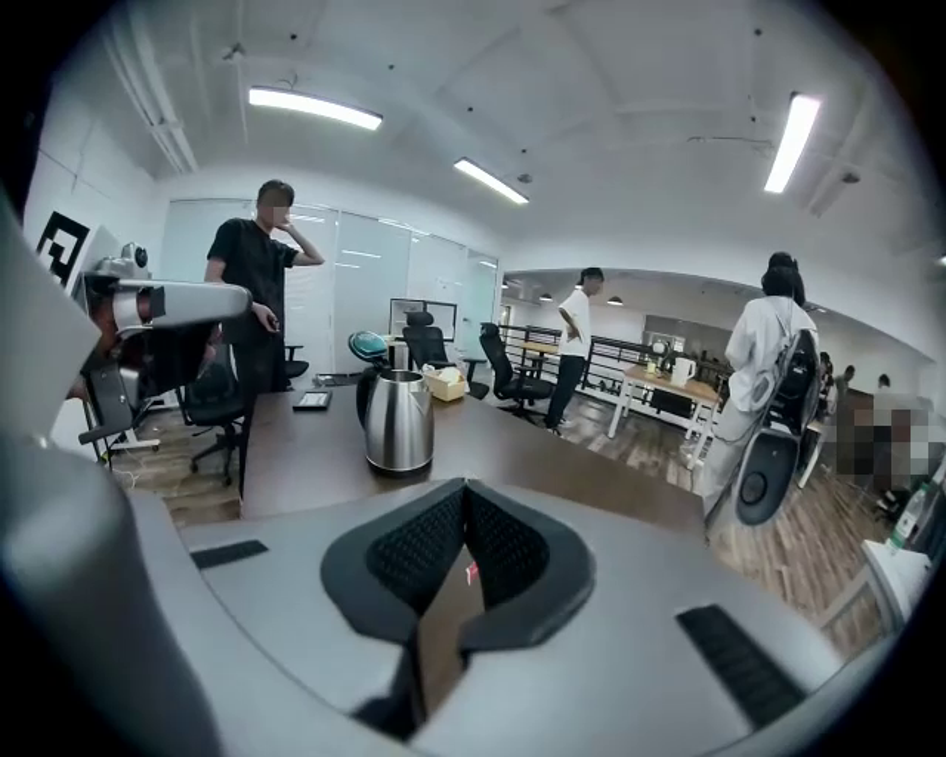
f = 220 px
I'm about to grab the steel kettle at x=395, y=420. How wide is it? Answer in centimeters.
Around 14.2cm, I'd say.

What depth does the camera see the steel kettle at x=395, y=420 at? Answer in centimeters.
42.0cm from the camera.

